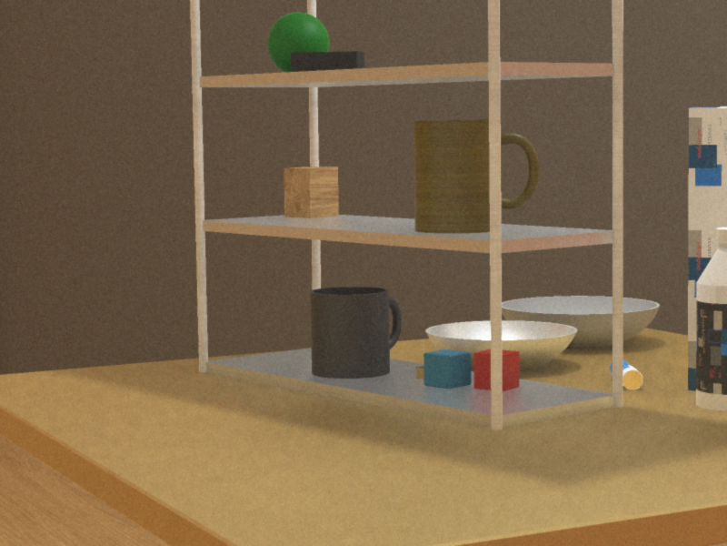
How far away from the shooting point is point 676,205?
4722 mm

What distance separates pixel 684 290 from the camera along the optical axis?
4.73m

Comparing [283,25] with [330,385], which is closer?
[330,385]

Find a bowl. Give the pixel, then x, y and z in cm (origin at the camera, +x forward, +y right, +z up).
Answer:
[511,329], at (186.3, 16.8, -6.5)

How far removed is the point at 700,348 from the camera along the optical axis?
1.53 m

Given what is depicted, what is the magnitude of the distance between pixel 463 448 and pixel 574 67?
14.42 inches

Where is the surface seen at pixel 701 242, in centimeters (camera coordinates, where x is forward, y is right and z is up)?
(160.4, 33.1, 3.0)

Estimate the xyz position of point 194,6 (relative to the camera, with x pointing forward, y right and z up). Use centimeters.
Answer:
(174.9, -18.0, 28.4)

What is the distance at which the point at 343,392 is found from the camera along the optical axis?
1605 mm

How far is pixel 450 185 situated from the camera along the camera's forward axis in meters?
1.52

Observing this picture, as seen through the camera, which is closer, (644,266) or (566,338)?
(566,338)

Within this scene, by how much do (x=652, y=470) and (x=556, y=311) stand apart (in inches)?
31.06

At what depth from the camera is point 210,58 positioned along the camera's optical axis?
5.42m

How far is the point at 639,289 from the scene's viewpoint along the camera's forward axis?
4.80m

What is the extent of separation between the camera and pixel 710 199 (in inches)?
62.82

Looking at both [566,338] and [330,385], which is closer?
[330,385]

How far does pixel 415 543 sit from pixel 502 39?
398.9 cm

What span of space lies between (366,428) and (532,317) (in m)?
0.49
